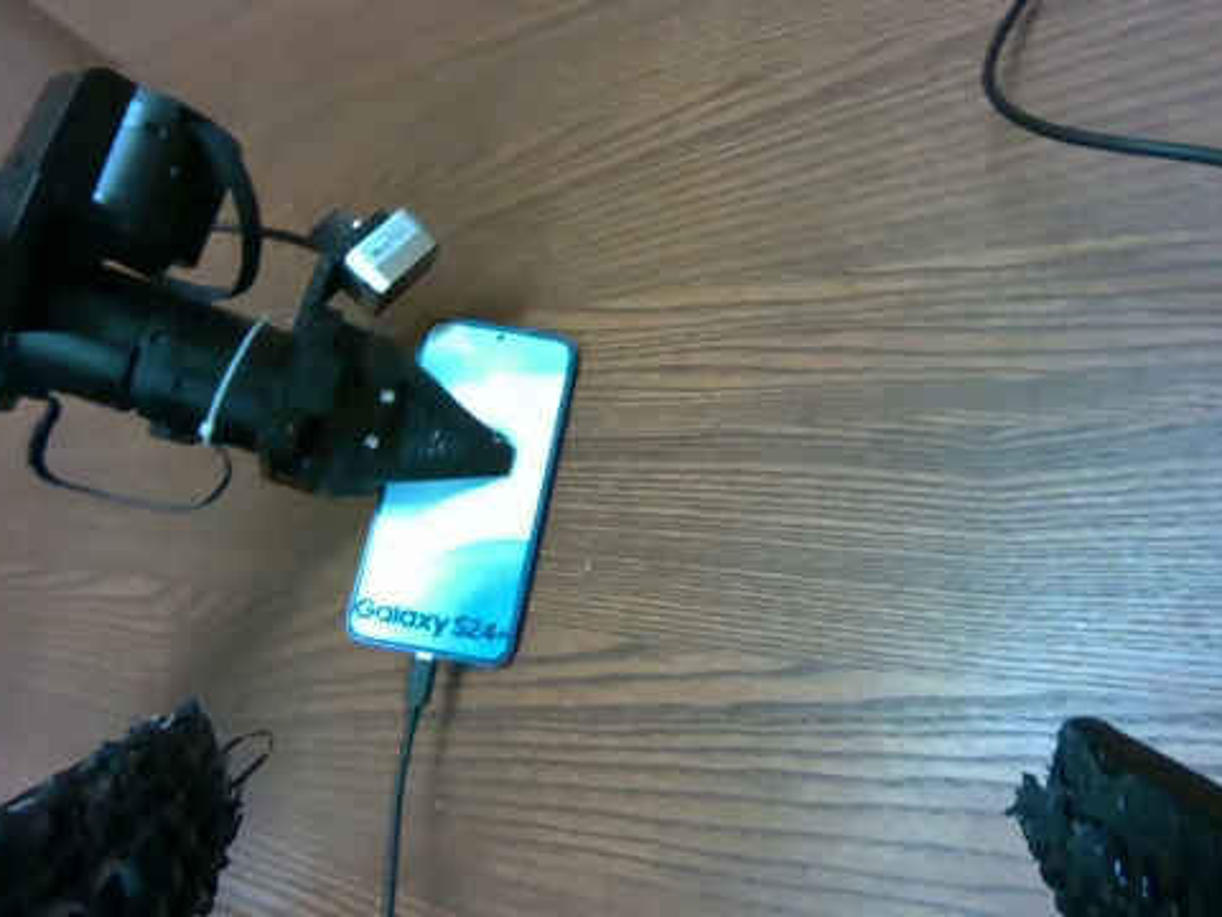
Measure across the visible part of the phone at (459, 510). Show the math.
Real size ~ 16.3 cm
Endpoints: (426, 653), (503, 326)
Size in pixels = sqrt((503 - 426)**2 + (653 - 326)**2) = 336 px
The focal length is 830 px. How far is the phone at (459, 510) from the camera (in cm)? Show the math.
Distance from the camera = focal length * real size / size in pixels = 830 * 16.3 / 336 = 40.3 cm
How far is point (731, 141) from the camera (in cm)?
40.7
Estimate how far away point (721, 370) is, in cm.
36.7
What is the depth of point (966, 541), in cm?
29.2
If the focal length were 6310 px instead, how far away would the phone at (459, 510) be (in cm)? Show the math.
Distance from the camera = focal length * real size / size in pixels = 6310 * 16.3 / 336 = 306.1 cm
